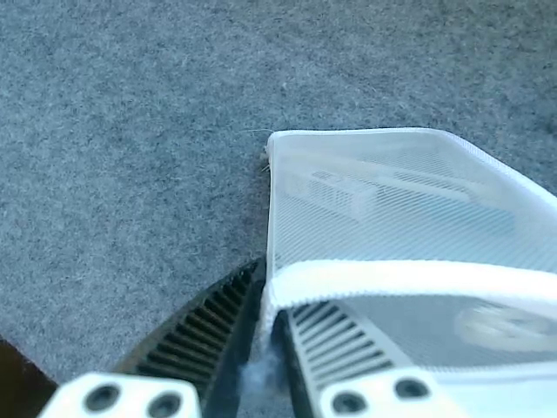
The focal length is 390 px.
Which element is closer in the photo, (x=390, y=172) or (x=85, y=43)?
(x=390, y=172)

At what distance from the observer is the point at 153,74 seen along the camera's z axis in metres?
0.321

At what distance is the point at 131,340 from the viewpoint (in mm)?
277

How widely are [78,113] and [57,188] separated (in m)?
0.064

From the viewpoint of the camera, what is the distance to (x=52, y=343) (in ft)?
0.924

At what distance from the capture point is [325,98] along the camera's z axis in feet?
0.982

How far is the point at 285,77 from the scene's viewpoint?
307 mm

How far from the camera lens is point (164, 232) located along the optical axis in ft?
0.953

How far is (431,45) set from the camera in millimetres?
299

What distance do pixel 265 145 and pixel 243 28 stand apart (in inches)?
4.12

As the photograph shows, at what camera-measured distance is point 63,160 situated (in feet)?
1.025

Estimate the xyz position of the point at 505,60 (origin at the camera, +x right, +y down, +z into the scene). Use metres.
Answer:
(0.165, -0.109, 0.290)

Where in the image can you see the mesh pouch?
[392,210]

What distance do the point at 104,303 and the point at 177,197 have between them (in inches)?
3.60

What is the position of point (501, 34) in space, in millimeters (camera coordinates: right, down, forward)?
(166, -130, 294)

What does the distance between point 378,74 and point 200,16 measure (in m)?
0.154
